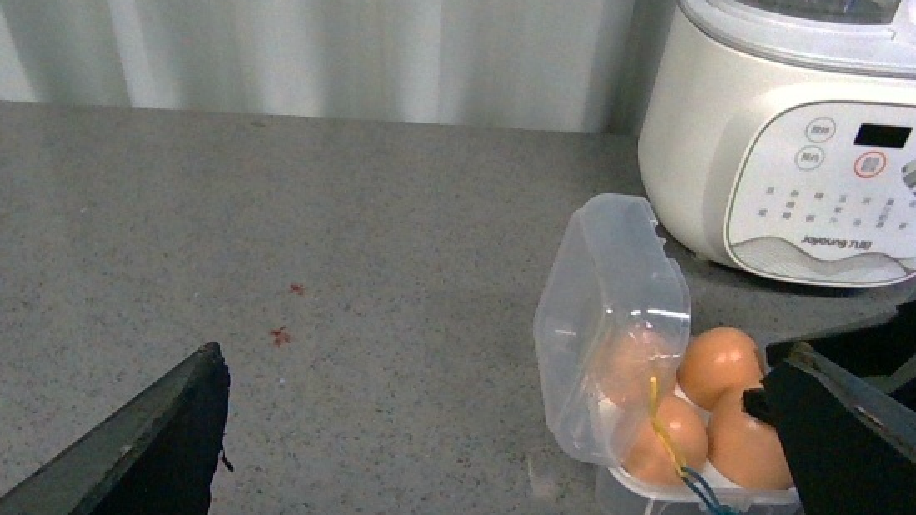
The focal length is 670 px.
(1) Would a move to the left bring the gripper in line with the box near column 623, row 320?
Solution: No.
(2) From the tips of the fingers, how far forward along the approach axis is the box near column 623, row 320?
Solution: 127 millimeters.
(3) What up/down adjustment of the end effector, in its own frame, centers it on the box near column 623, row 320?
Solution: 90 millimeters down.
